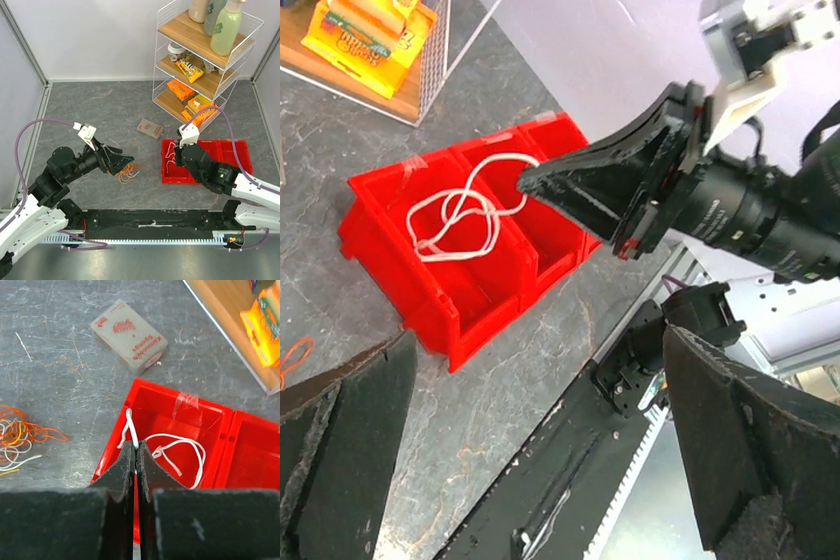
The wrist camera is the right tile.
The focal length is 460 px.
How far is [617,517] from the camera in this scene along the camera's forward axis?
47.8 cm

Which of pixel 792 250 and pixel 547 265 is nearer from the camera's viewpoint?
pixel 792 250

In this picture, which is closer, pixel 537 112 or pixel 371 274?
pixel 371 274

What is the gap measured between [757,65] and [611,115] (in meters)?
0.608

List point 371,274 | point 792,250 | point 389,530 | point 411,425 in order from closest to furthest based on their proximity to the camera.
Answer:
point 792,250, point 389,530, point 411,425, point 371,274

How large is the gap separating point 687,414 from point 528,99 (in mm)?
695

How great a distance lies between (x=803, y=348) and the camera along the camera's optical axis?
2.722ft

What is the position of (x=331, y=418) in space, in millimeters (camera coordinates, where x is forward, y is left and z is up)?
(87, 44, -27)

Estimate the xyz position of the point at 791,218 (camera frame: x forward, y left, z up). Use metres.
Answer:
(0.276, -0.138, 0.037)

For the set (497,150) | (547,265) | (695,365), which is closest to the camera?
(695,365)

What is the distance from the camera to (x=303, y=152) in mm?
430

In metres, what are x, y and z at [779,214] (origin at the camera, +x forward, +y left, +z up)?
(0.275, -0.131, 0.039)

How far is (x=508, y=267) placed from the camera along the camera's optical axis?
1.516 feet

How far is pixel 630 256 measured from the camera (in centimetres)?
30.6

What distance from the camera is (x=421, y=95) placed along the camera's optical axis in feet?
1.784

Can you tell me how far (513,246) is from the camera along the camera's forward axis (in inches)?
17.60

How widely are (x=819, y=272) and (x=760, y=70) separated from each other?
0.133 m

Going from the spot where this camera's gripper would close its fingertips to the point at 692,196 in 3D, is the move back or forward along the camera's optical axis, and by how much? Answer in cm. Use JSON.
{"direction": "forward", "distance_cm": 12.4}

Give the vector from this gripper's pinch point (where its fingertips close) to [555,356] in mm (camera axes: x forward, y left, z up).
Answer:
(377, -2, -68)

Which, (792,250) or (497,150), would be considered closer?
(792,250)

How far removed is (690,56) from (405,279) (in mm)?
573

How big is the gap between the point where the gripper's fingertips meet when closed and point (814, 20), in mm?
185

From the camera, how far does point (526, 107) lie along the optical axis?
0.718 metres

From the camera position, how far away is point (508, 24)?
2.612 ft

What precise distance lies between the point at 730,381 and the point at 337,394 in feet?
0.269

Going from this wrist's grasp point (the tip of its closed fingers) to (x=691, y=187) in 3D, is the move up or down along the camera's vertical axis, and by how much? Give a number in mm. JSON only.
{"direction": "up", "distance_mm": 72}

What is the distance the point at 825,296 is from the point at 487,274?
0.354m
